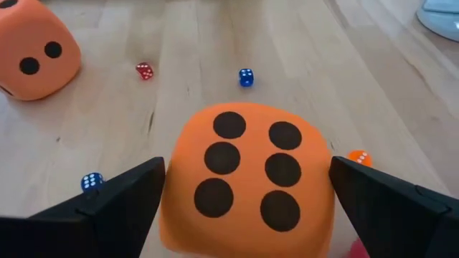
The left/right gap between the gripper fingers and the orange die @ <247, 179> measures 2 mm to the left.
